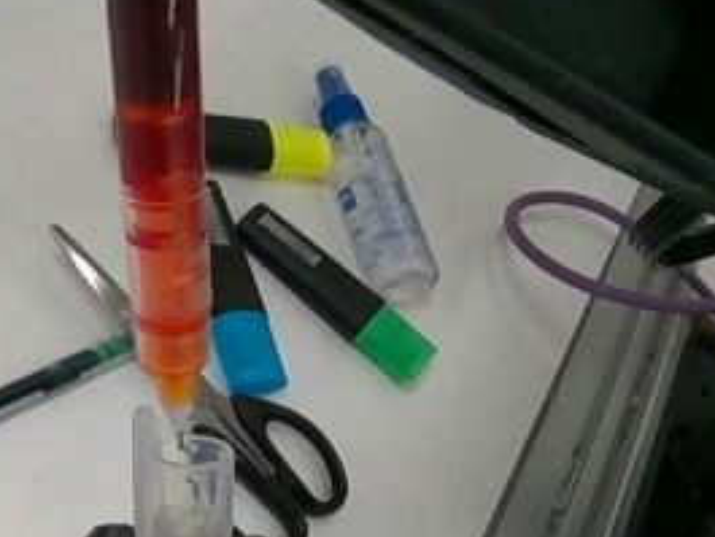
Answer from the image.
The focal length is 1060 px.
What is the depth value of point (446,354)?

500mm

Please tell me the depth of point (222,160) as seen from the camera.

484mm

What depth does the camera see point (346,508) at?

419mm

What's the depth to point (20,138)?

442mm

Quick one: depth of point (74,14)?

502mm

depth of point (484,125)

621mm

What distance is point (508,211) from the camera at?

578mm

